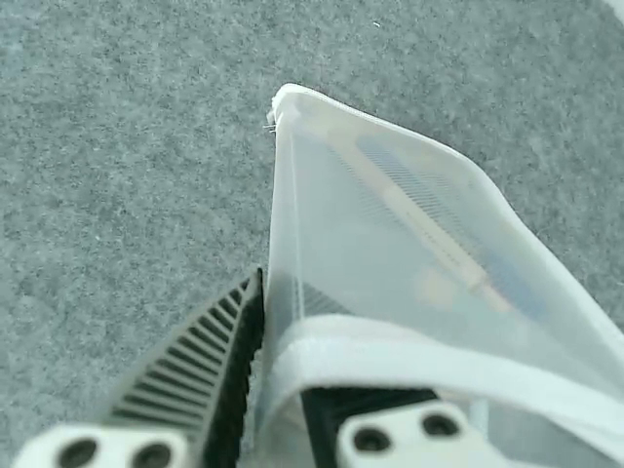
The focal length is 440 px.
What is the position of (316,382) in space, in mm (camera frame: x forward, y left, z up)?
(87, -1, -29)

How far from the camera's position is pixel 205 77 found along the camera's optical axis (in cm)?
25.0

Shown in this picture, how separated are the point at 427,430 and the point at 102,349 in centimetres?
20.8

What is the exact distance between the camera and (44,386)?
0.227 metres

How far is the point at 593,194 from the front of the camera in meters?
0.298

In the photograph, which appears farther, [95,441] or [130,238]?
[130,238]

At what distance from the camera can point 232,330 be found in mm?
106

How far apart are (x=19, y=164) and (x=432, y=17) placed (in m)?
0.255

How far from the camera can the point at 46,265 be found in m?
0.231

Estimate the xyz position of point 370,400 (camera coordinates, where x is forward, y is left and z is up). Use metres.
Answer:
(0.084, -0.011, -0.031)

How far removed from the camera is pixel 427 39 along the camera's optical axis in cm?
27.9

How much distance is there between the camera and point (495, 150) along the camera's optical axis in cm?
28.4

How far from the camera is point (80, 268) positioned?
23.4 centimetres

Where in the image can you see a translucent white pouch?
(390, 254)

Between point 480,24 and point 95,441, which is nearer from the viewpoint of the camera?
point 95,441

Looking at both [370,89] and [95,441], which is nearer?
[95,441]

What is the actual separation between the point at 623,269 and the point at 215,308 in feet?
0.985

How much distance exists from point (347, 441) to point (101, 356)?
203mm
